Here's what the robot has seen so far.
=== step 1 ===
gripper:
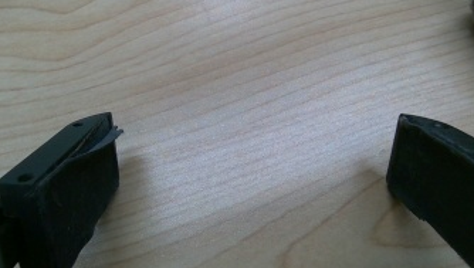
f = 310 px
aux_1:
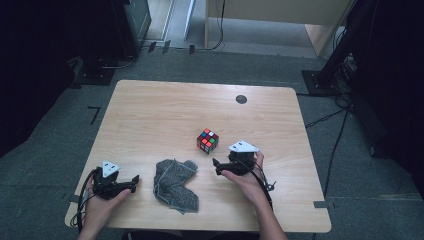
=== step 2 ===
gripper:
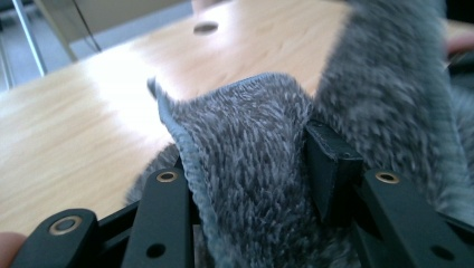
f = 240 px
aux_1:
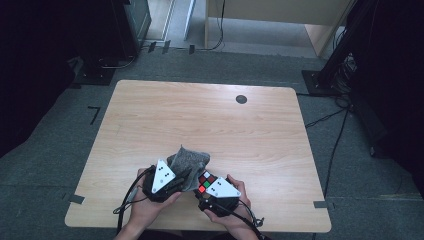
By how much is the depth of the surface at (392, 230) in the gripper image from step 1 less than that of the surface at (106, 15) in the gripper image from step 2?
1.283 m.
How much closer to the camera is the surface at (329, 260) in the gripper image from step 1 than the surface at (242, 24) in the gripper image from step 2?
0.379 m.
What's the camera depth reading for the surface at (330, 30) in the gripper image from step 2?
~0.411 m.
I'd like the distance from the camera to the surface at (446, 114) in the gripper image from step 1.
~0.114 m.
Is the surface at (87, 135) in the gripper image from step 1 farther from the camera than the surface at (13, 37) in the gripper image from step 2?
No.
